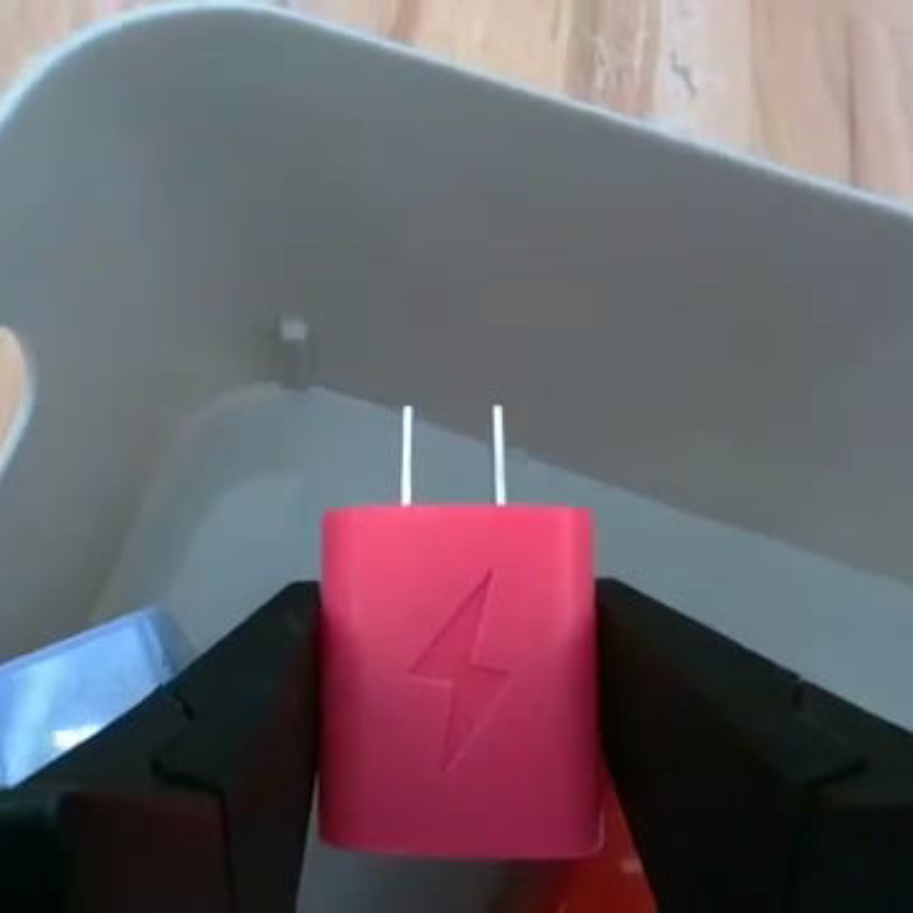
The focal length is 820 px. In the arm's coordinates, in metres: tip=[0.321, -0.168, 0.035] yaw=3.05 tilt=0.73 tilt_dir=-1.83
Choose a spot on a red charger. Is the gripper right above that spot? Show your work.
Red charger: at (457, 673)
Where the gripper would land: (447, 609)
Offset right in the picture ≈ -0.002 m
Offset up in the picture ≈ -0.011 m
Picture right, in the arm's axes = (cos(yaw), sin(yaw)) = (cos(3.05), sin(3.05)) = (-0.996, 0.091)
Picture up, in the arm's axes = (-sin(yaw), cos(yaw)) = (-0.091, -0.996)
Move = offset right × picture right + offset up × picture up = -0.002 × (-0.996, 0.091) + (-0.011) × (-0.091, -0.996) = (0.003, 0.011) m
New position = tip + move = (0.321, -0.168) + (0.003, 0.011) = (0.324, -0.157) m
Distance to move = √(0.003² + 0.011²) = 0.011 m
Lined up (within 0.02 m)? 0.011 < 0.02, so yes
